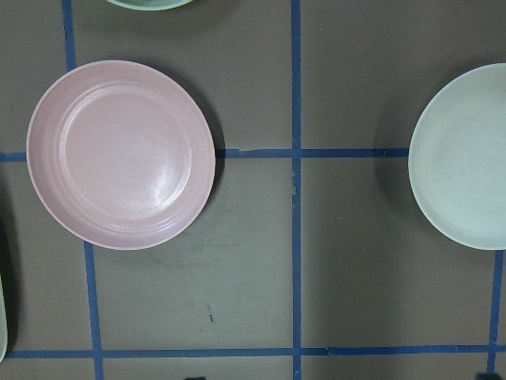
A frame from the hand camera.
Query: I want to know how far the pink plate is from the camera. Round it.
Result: 49 cm from the camera.
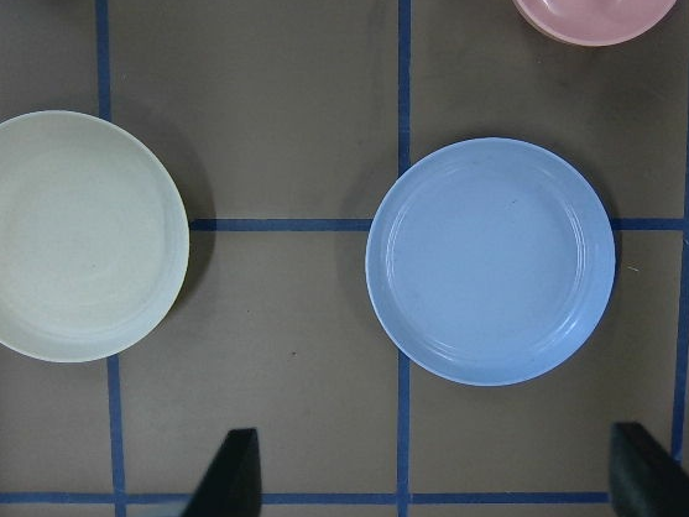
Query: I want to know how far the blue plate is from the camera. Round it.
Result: 48 cm from the camera.
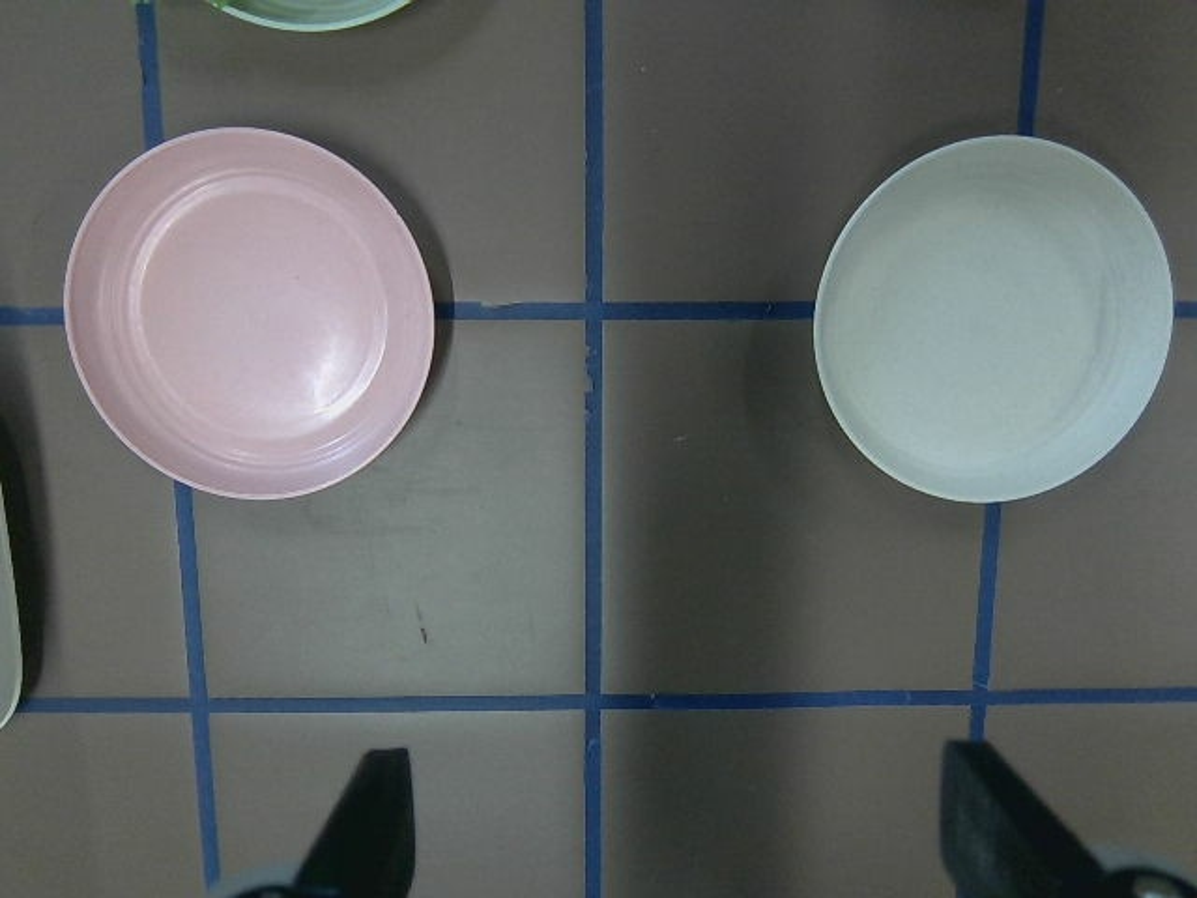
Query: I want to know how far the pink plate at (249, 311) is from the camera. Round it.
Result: 49 cm from the camera.
